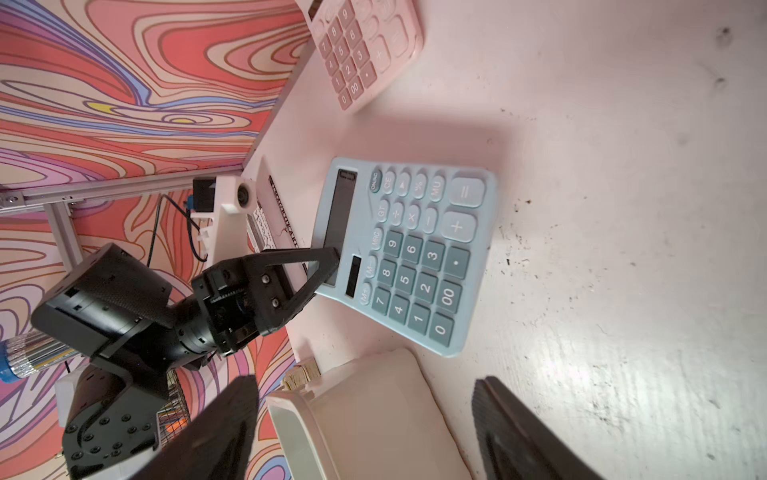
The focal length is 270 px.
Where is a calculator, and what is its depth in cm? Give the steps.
Location: (406, 219)
Edges: (383, 324), (416, 164)
Size in pixels = sqrt((416 - 383)^2 + (324 - 164)^2) = 163 px
True size ≈ 11.9 cm
Depth = focal length * true size / size in pixels = 270 * 11.9 / 163 = 19.7 cm
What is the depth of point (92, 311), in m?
0.212
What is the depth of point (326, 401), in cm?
24.5
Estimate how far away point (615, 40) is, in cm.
13.2
